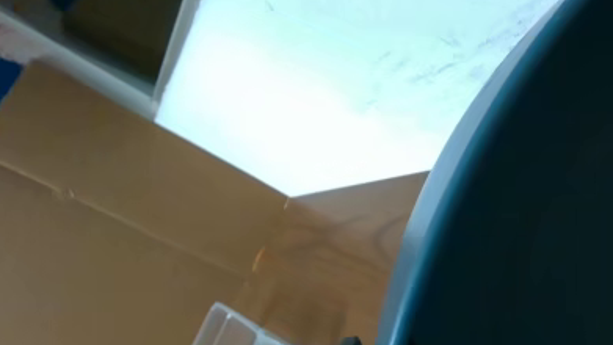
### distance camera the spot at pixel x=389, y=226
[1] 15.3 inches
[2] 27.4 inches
[2]

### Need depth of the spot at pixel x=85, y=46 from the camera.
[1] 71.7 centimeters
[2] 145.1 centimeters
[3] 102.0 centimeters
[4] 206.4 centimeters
[3]

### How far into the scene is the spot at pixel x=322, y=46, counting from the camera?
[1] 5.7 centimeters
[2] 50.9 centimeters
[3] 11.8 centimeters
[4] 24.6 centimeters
[2]

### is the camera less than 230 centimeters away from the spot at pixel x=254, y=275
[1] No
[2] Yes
[2]

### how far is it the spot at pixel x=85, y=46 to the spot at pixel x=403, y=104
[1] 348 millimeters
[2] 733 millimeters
[2]

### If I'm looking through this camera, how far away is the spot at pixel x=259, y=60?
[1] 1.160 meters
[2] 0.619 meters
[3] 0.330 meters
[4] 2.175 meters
[2]

